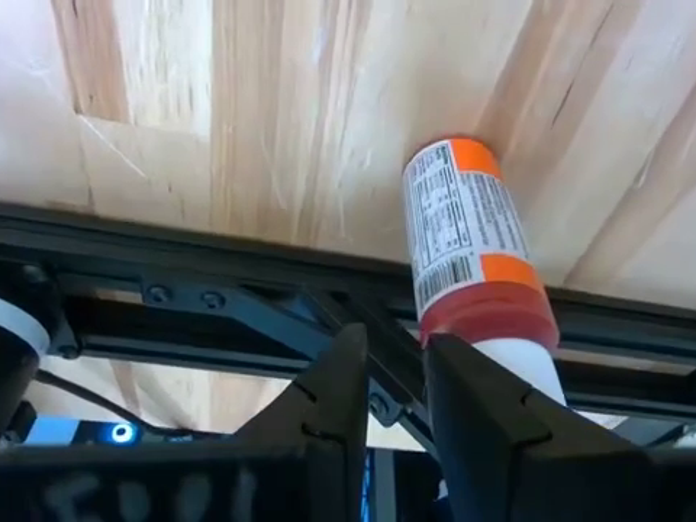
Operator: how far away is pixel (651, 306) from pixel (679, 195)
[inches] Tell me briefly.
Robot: Somewhere around 2.6 inches.
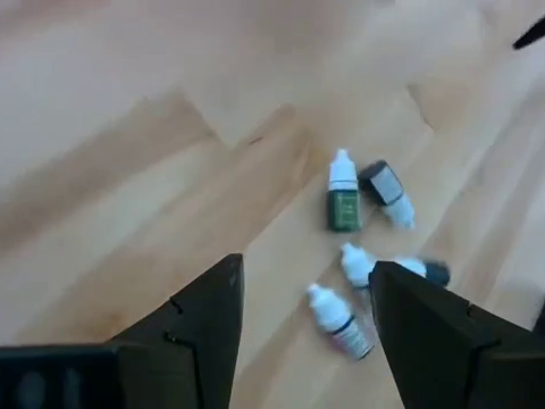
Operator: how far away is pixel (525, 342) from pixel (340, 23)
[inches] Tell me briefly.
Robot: Somewhere around 9.0 inches.
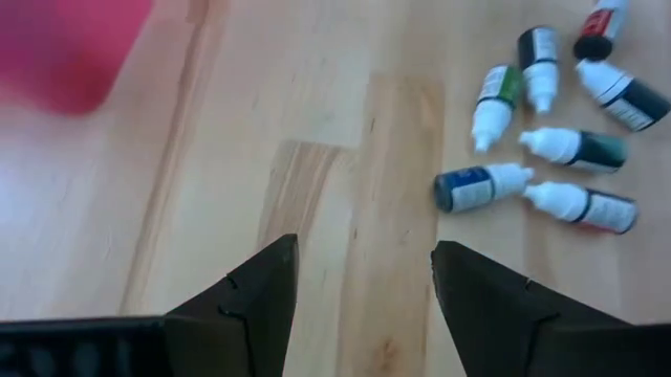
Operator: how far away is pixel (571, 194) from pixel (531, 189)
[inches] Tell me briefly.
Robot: Somewhere around 0.7 inches.
